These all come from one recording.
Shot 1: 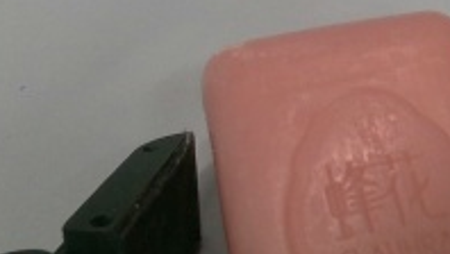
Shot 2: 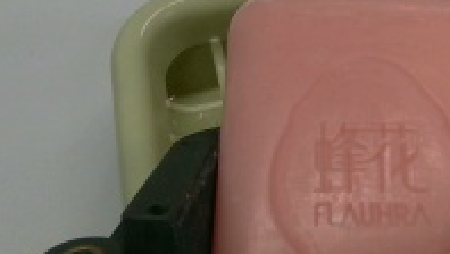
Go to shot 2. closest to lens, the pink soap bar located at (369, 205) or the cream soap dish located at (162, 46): The pink soap bar
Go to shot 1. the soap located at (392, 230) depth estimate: 73 mm
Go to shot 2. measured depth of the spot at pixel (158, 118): 118 mm
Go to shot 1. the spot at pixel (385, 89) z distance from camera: 83 mm
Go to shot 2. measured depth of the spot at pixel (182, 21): 128 mm
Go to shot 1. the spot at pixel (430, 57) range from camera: 84 mm
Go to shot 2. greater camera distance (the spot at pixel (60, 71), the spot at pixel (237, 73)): The spot at pixel (60, 71)
